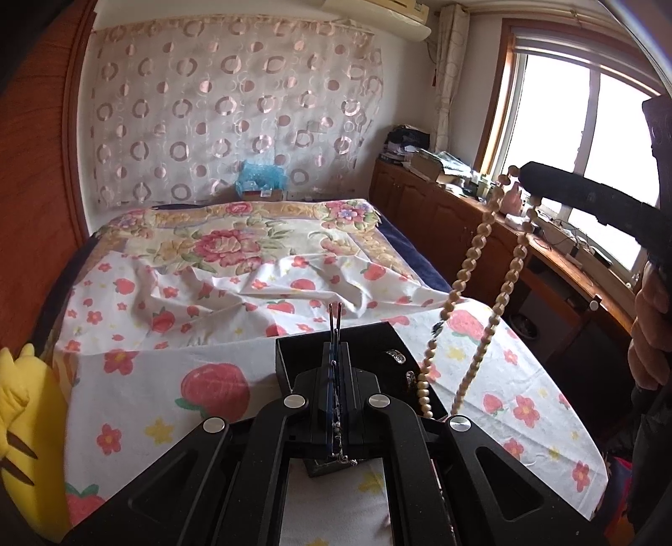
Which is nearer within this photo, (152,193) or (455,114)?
(152,193)

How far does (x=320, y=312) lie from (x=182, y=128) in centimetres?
165.0

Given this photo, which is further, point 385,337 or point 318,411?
point 385,337

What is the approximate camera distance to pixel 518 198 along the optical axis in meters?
1.221

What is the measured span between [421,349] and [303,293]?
0.492 metres

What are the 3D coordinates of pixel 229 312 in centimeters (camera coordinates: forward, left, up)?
(57.0, 24.9, -6.2)

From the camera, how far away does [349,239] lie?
1.158m

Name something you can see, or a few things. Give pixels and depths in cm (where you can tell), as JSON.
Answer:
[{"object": "ring", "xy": [395, 356]}, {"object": "yellow plush toy", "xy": [25, 420]}, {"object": "open black jewelry box", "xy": [286, 357]}, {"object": "necklace", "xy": [471, 265]}, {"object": "silver hair comb", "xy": [335, 334]}, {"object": "strawberry-and-flower sheet", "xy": [168, 336], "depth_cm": 53.3}]

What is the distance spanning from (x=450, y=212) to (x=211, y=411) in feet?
5.329

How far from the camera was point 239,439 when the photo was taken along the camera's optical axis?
0.065 metres

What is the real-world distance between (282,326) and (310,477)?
1.252 feet

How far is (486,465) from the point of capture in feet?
0.165

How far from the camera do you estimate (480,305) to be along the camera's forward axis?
17.58 inches

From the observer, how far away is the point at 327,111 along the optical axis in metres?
1.634

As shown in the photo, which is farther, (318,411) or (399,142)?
(399,142)

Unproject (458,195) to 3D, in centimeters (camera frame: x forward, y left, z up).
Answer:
(141.8, -76.2, 56.1)

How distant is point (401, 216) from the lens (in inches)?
75.00

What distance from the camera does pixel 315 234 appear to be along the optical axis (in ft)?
3.722
